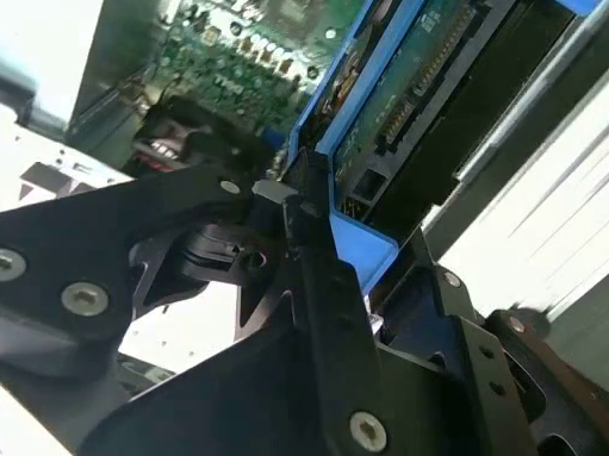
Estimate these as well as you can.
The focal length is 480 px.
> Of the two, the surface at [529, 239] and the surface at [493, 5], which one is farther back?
The surface at [529, 239], by depth.
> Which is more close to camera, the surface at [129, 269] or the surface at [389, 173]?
I'd say the surface at [129, 269].
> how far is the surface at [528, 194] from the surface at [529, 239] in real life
Close to 61 mm.
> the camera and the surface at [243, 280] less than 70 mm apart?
no
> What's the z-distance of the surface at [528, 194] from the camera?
492 mm, roughly.
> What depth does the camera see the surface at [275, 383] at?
73 mm from the camera.
